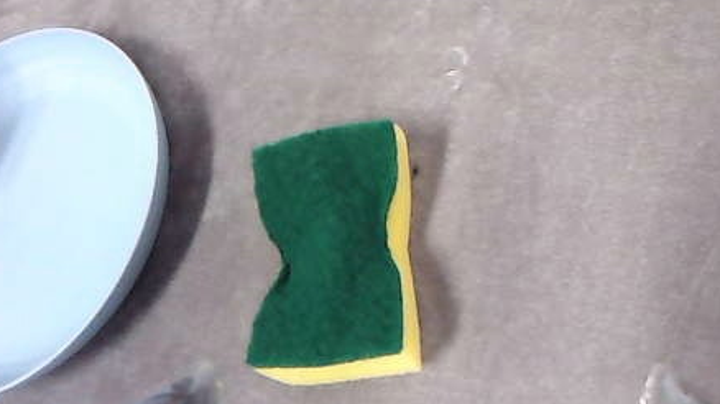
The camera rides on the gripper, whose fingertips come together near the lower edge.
left/right shift for the plate at (22, 207) - left: 22.2 cm
the sponge at (334, 253) left or right of hand - left
remaining stroke from fingertips to the plate at (22, 207) - 26.5 cm
the sponge at (334, 253) offset from the jaw tips along pointing direction - 15.2 cm
